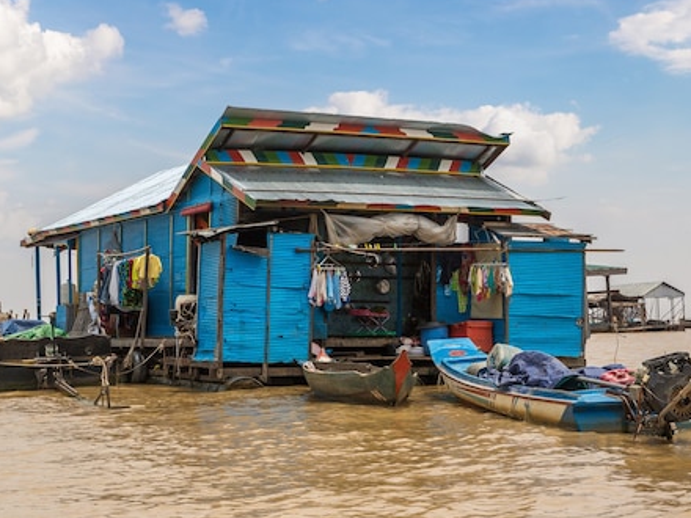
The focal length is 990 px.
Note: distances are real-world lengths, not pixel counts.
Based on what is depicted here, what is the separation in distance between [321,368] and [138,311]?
22.2 feet

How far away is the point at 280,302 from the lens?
1706 cm

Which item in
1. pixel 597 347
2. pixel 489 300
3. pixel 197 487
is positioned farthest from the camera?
pixel 597 347

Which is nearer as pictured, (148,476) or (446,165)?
(148,476)

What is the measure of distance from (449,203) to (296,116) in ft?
10.8

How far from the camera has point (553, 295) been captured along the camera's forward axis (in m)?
18.3

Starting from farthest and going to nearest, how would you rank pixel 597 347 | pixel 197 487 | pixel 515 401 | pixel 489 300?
1. pixel 597 347
2. pixel 489 300
3. pixel 515 401
4. pixel 197 487

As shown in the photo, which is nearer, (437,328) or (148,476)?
(148,476)

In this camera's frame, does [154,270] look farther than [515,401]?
Yes

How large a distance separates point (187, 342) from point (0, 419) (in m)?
4.23

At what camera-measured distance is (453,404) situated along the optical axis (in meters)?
15.5

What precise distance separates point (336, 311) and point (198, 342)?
2891 millimetres

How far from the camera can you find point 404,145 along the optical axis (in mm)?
19710

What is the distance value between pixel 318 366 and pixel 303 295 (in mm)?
1621

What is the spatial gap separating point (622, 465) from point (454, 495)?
2.33 metres

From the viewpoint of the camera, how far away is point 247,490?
888 cm

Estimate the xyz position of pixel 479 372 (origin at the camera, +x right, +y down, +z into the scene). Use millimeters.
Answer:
(2016, 1709, 14916)

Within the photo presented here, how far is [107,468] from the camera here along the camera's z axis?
10.1m

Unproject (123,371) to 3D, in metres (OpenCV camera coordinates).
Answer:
(-4.42, 2.23, 19.87)

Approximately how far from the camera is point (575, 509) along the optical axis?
26.5ft

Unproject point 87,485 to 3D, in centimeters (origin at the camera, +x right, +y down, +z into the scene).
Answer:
(-238, 209, 920)

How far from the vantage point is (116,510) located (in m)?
8.08

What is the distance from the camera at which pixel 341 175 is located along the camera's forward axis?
63.0 feet
